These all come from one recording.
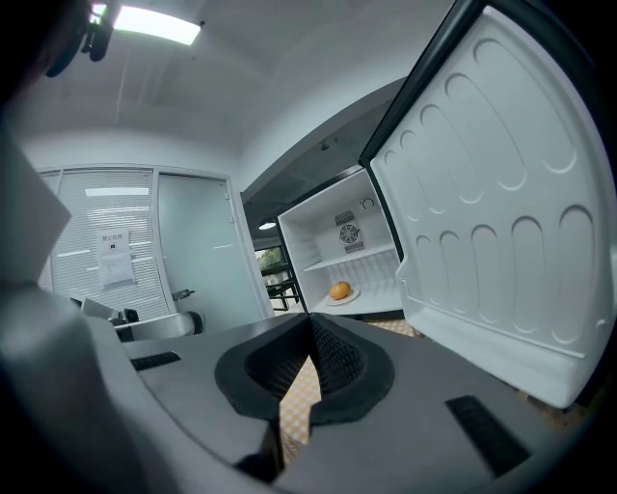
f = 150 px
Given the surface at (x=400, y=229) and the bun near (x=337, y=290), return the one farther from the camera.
The bun near (x=337, y=290)
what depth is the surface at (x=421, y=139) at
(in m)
0.168 m
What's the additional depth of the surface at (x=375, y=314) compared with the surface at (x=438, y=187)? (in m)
0.252 m
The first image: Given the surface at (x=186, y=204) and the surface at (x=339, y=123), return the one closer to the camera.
The surface at (x=339, y=123)
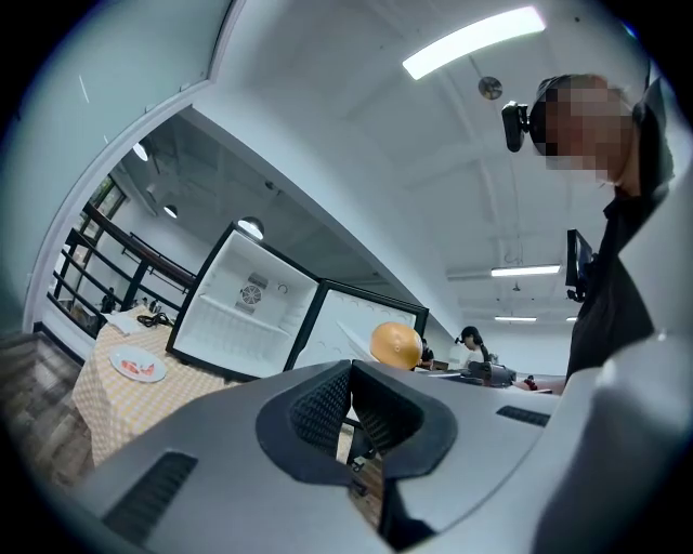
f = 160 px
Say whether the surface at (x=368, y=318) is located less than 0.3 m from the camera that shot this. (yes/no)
No
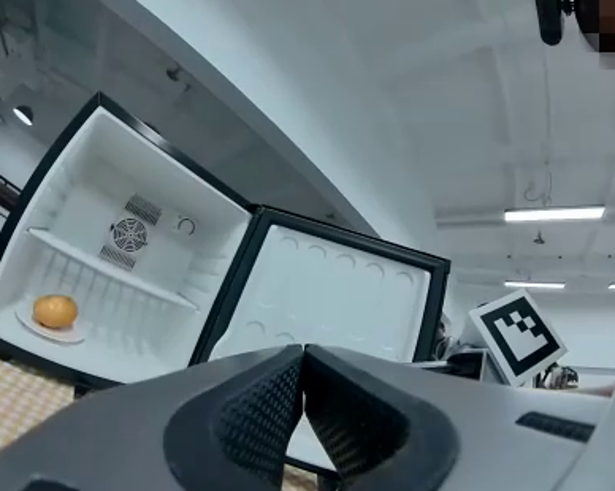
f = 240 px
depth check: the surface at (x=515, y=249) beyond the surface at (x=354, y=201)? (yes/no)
Yes
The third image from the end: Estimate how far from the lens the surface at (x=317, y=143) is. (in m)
1.473 m
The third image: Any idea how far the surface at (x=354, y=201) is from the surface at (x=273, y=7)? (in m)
1.951 m
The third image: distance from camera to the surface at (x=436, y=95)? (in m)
2.356 m
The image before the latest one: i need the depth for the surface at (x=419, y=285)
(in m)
3.098 m
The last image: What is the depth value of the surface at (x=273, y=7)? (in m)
1.462 m
